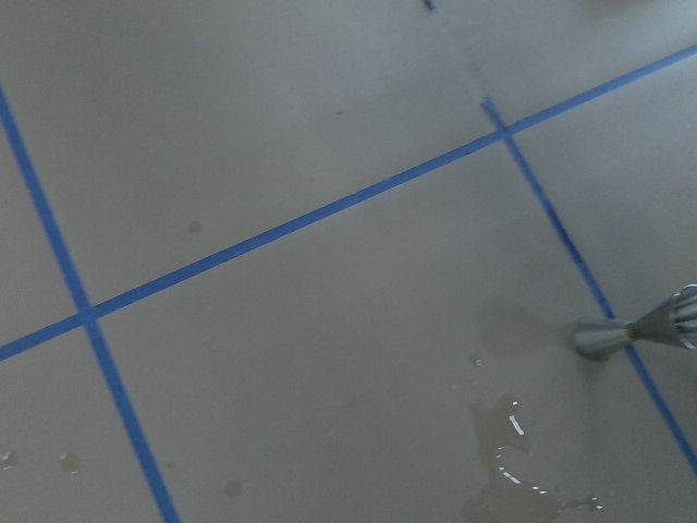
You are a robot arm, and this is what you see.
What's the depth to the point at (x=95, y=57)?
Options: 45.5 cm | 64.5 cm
45.5 cm

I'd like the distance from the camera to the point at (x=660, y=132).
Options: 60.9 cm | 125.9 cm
60.9 cm

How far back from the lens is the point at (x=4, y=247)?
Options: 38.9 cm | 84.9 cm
38.9 cm

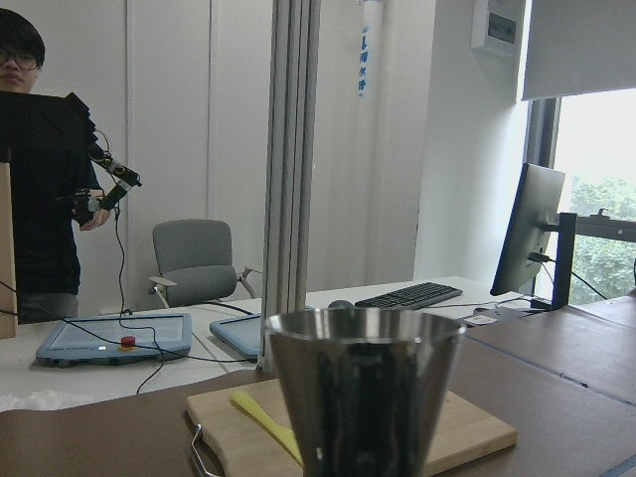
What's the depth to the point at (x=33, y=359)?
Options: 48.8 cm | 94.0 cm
94.0 cm

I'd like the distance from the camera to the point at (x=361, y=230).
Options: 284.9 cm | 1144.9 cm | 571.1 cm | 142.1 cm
284.9 cm

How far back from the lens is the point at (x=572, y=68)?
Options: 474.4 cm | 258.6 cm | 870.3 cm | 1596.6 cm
258.6 cm

